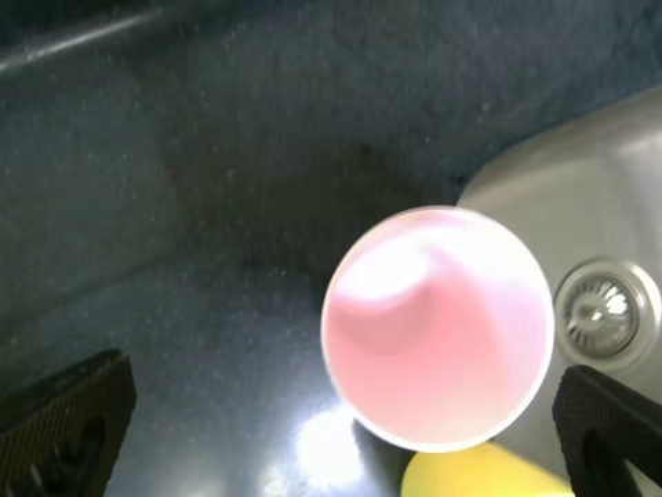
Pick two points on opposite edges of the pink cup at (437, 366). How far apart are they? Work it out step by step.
Actual size ≈ 7.8 cm
Opposite edges: (437, 207), (437, 452)
Size in the image = 452 − 207 = 245 px
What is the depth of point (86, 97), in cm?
22.6
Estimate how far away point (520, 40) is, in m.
0.256
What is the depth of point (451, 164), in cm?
24.4
